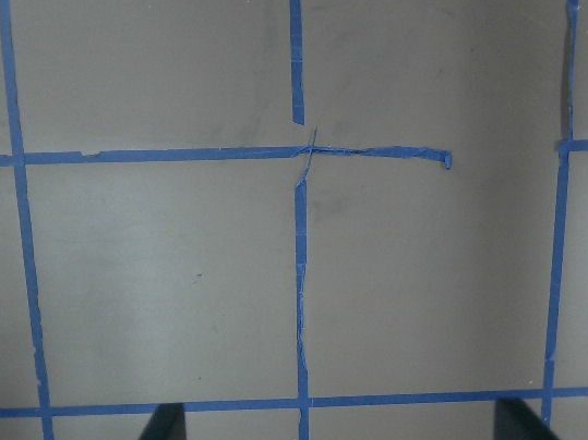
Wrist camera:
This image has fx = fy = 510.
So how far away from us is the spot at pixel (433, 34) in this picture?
Around 437 mm.
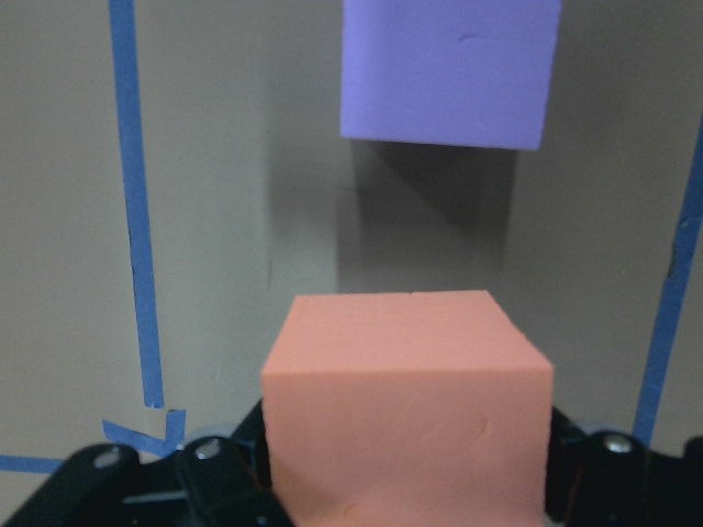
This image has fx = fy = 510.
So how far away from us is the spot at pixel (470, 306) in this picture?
Around 156 mm.
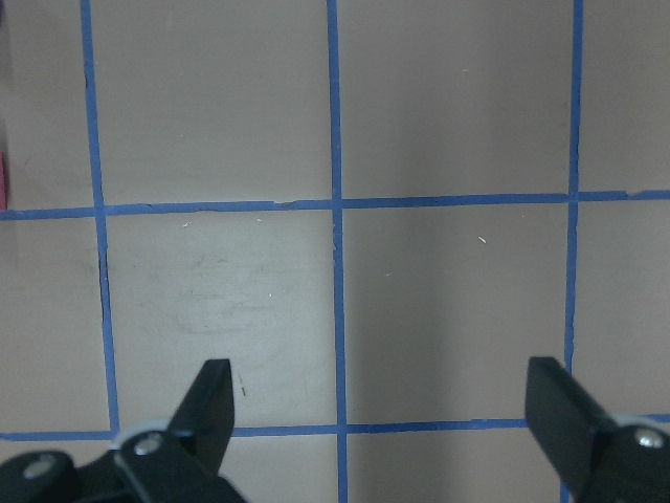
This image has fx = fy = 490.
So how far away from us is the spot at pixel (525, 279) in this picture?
Around 505 mm.
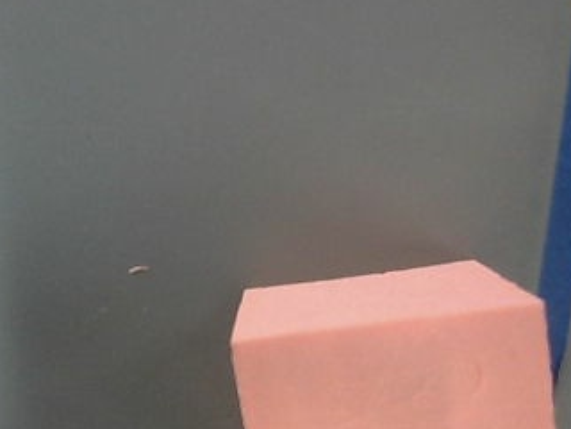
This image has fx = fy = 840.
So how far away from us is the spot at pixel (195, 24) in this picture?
Around 177 mm.
